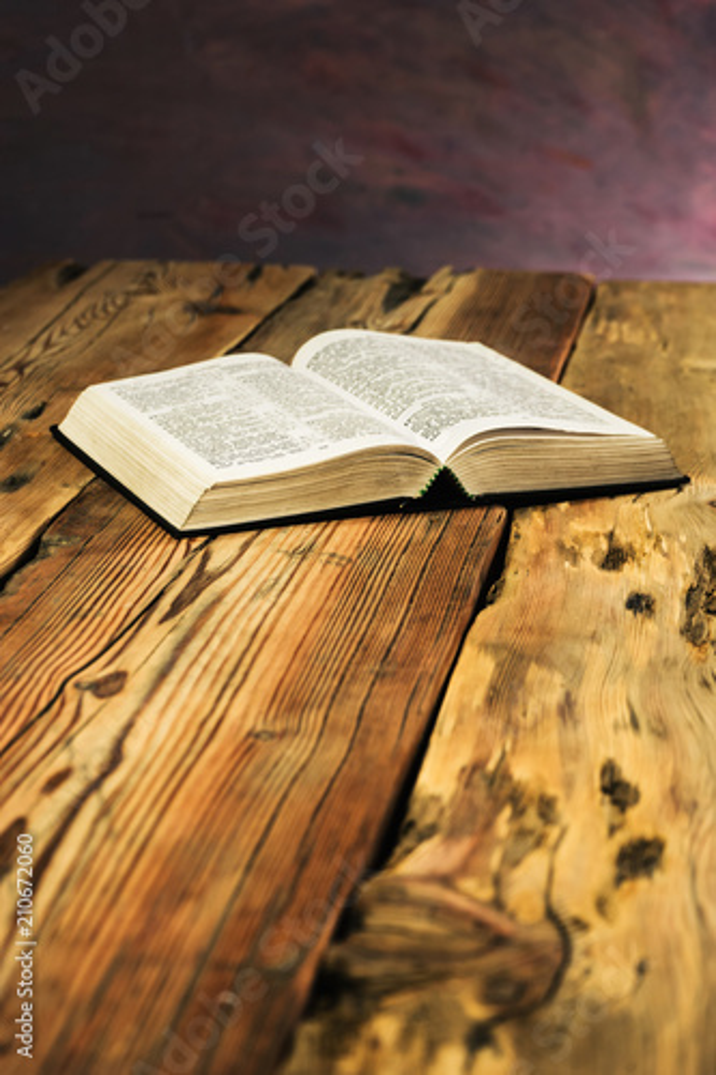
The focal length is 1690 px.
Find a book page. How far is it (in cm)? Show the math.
Position in the image: (450, 390)
Endpoints: (299, 355), (643, 433)
Apparent span = √((643 − 299)² + (433 − 355)²) = 353 px
Physical span ≈ 16.6 cm
Depth = focal length × physical span ÷ apparent span = 1690 × 16.6 ÷ 353 = 79.5 cm
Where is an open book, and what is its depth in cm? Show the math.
Position in the image: (349, 428)
Endpoints: (61, 433), (654, 437)
Apparent span = √((654 − 61)² + (437 − 433)²) = 593 px
Physical span ≈ 26.1 cm
Depth = focal length × physical span ÷ apparent span = 1690 × 26.1 ÷ 593 = 74.4 cm
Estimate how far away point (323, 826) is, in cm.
53.9
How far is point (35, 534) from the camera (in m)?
0.702
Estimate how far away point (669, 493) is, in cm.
74.9
